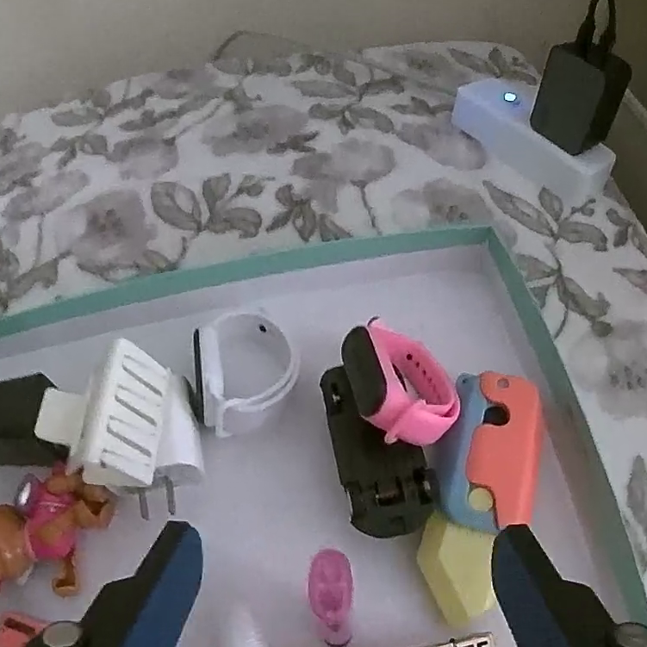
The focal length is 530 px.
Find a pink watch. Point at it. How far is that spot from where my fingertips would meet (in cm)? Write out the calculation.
Where the fingertips would meet: pixel (345, 536), depth ≈ 12.9 cm
Pink watch: pixel (382, 359), depth ≈ 19.9 cm
Forward = object depth − fingertip depth = 19.9 − 12.9 = 7.0 cm
Right of the fingertips ≈ 1.5 cm
Down from the fingertips ≈ -4.8 cm
Straight-line distance = √(forward² + right² + down²) = √(7.0² + 1.5² + (-4.8)²) = 8.6 cm
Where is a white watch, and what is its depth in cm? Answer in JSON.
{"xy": [244, 355], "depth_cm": 25.3}
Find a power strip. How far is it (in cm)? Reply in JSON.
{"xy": [493, 110], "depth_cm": 31.2}
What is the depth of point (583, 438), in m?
0.208
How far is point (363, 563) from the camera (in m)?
0.207
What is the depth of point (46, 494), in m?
0.196
